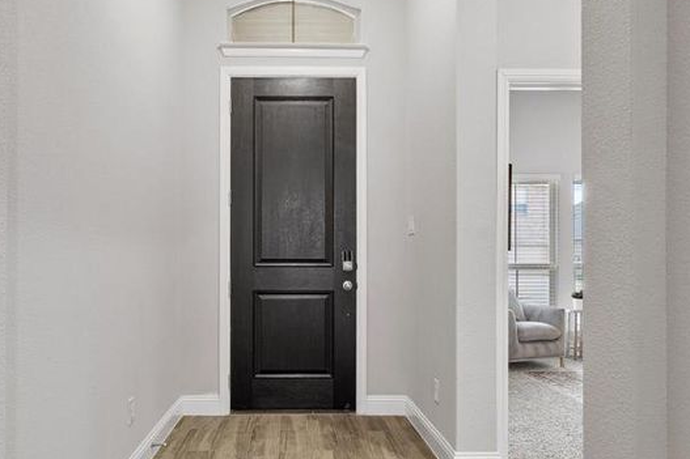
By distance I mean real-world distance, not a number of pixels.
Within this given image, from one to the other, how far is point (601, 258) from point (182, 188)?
10.3 feet

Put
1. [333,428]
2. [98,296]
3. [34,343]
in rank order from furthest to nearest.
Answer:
[333,428] → [98,296] → [34,343]

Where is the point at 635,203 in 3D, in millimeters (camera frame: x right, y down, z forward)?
(633, -54, 1390)

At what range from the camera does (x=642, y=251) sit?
138cm

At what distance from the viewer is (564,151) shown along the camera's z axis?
297 inches

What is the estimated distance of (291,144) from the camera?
14.0ft

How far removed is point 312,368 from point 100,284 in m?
2.15

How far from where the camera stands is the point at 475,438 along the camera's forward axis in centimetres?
296

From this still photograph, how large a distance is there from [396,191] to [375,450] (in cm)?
176

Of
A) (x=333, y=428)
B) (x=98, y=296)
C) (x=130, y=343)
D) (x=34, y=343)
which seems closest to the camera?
(x=34, y=343)

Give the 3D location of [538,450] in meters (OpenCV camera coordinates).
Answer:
(1.09, 1.26, 3.45)

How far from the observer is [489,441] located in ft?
9.73

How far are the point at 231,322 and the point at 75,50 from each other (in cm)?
240

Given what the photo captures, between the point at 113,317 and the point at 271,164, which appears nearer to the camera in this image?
the point at 113,317

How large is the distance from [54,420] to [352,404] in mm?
2626

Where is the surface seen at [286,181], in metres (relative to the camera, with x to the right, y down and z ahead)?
(-0.42, -0.33, 4.25)

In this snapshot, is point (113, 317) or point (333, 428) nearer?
point (113, 317)

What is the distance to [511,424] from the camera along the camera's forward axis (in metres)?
4.06

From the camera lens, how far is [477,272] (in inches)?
120

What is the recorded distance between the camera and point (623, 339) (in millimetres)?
1401

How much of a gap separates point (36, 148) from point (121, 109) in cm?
96

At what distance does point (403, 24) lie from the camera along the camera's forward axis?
4.36 metres

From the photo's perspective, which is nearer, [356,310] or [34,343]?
[34,343]
